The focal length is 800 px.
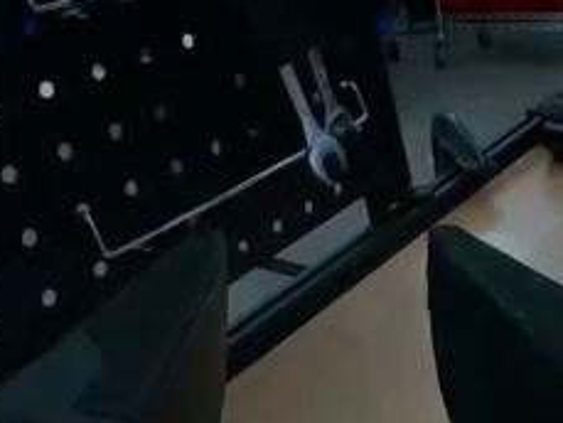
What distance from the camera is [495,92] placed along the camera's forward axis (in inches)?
113.32

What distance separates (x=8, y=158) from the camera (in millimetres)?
369

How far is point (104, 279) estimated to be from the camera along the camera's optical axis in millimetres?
412

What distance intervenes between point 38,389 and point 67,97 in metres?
0.344

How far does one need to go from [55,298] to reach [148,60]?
0.134 meters

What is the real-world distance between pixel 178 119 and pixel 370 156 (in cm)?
17.3

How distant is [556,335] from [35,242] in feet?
1.108

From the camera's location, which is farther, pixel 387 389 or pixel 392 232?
pixel 392 232

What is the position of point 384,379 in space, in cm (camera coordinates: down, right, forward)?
(8.8, 5.4, 43.4)

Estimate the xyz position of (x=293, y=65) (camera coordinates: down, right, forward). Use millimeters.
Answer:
(-95, 8, 507)

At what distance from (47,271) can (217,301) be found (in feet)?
1.053

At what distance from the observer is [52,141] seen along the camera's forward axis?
1.261 feet

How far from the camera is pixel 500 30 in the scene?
3.585 meters

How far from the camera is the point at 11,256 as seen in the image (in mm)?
374

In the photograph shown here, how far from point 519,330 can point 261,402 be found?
1.203 feet

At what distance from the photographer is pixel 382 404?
415 mm

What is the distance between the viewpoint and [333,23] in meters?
0.534

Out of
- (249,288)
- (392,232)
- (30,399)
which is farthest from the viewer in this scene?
(392,232)

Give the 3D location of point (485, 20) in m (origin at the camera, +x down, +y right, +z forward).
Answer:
(-0.829, 0.884, 3.406)

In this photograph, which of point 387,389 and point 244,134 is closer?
point 387,389

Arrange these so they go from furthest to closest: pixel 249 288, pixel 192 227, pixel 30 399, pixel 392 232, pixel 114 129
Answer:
pixel 392 232 → pixel 249 288 → pixel 192 227 → pixel 114 129 → pixel 30 399

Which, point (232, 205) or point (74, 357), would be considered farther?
point (232, 205)

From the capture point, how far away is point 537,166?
2.186ft
